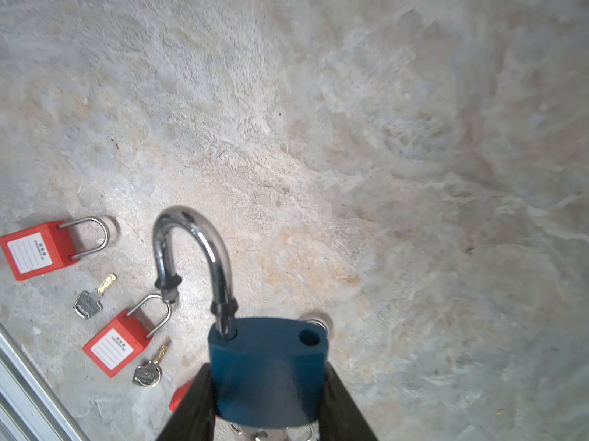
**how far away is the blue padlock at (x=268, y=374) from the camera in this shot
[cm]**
Roughly 6.9 cm.

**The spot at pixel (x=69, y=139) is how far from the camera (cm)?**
Roughly 19.5 cm.

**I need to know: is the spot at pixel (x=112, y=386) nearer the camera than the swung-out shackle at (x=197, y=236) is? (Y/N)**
N.

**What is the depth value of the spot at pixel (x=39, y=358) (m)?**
Roughly 0.208 m.

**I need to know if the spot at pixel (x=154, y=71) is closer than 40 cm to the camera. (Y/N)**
Y.

